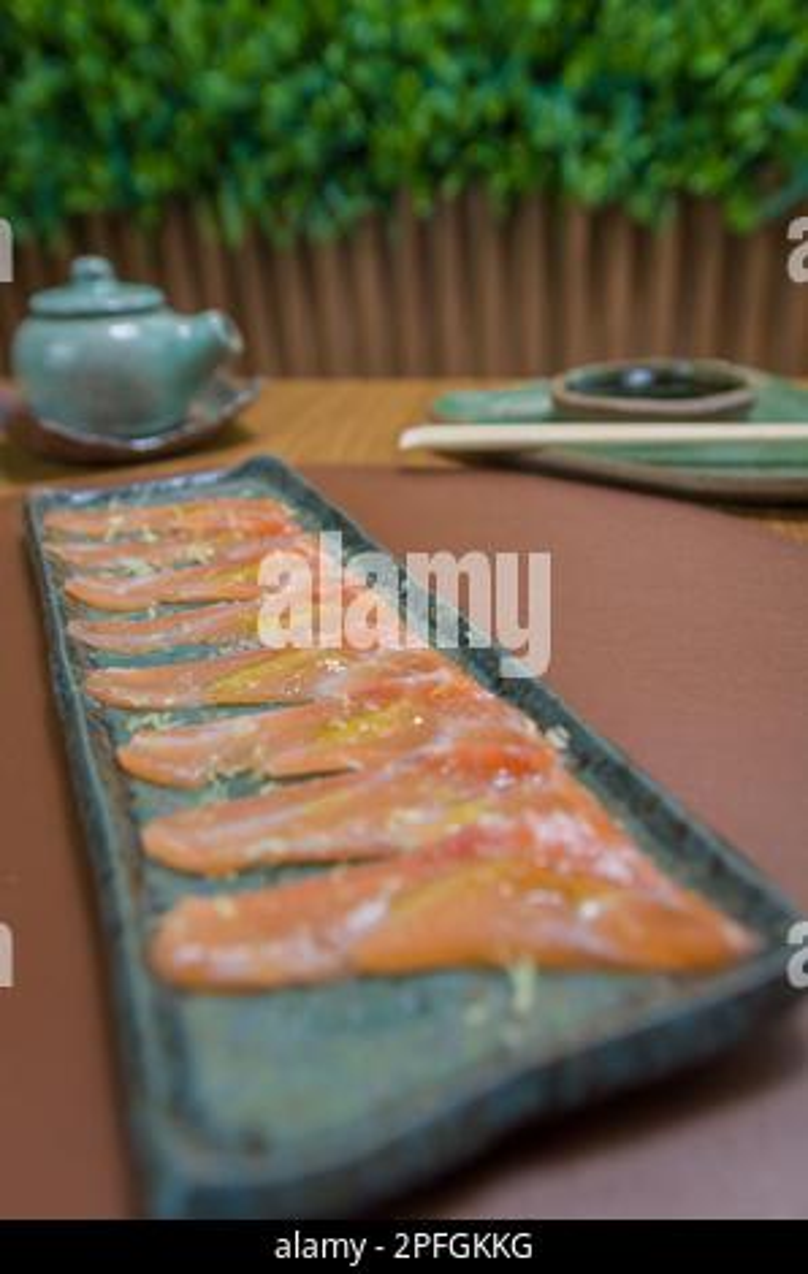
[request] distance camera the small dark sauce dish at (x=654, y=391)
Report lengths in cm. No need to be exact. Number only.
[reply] 78
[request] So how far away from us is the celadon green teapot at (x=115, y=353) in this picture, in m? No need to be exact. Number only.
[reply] 0.77
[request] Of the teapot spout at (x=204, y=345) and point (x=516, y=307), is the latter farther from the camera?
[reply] yep
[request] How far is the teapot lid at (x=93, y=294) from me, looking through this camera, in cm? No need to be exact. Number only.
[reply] 78
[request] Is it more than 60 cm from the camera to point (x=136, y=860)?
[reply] nope
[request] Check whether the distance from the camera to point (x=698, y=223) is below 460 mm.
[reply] nope
